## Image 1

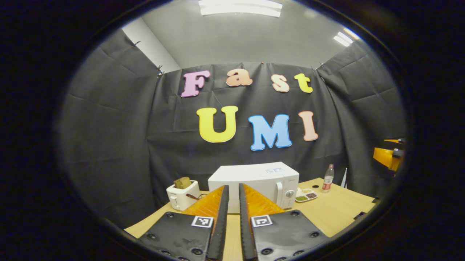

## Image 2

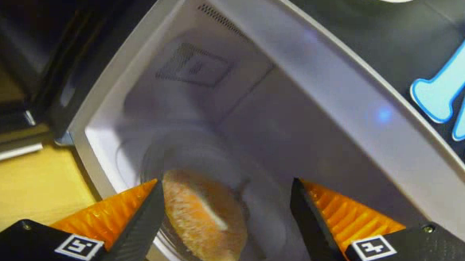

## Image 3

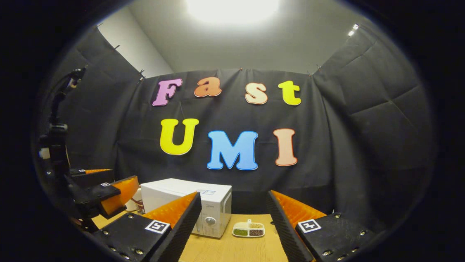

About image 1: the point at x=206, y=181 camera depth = 0.89 metres
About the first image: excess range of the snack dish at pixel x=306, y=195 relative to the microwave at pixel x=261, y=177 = 0.08 metres
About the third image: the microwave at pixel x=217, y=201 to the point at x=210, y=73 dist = 1.18 metres
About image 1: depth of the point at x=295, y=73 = 1.12 metres
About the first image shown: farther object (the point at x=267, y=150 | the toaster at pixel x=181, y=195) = the point at x=267, y=150
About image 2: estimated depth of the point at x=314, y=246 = 0.11 metres
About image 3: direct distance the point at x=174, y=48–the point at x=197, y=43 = 0.49 metres
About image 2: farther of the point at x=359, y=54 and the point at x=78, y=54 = the point at x=359, y=54
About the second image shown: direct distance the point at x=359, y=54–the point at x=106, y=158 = 0.46 metres
